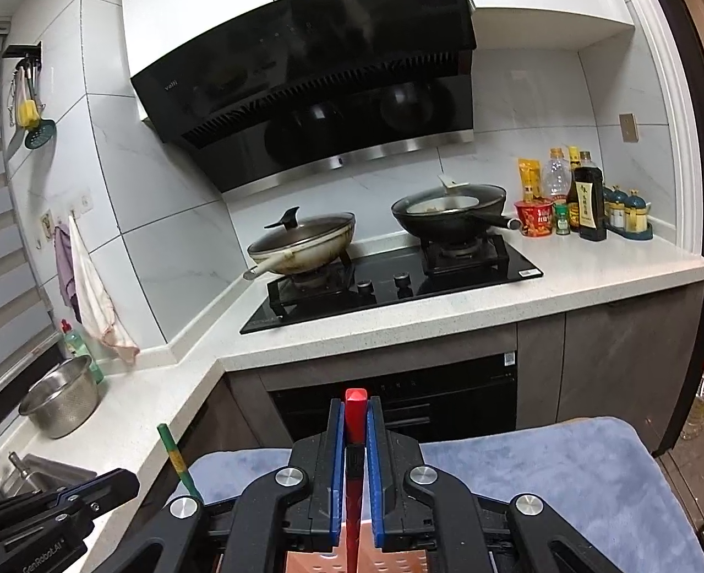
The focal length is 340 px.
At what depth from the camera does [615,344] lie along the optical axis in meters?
0.64

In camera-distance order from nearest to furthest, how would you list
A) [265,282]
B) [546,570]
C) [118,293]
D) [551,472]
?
[546,570]
[551,472]
[118,293]
[265,282]

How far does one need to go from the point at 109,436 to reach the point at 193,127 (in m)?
0.83

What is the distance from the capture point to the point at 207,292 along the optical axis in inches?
39.86

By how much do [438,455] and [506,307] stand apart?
1.173ft

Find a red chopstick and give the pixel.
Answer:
[354, 506]

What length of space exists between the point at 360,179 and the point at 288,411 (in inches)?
31.15

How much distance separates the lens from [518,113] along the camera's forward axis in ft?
3.29

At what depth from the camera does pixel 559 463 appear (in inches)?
12.58

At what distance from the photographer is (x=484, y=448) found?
0.39 metres

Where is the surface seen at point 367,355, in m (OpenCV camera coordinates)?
(0.034, 0.146, 0.720)

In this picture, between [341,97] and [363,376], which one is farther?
[341,97]

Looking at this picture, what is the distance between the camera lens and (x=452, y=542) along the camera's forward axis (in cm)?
4.8

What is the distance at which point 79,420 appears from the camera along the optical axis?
59.2cm

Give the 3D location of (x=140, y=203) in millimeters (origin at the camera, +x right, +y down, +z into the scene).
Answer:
(-555, -236, 762)

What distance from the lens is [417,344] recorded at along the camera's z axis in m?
0.70

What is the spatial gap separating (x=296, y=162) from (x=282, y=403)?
0.75 m

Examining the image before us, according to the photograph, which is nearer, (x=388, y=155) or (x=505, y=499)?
(x=505, y=499)
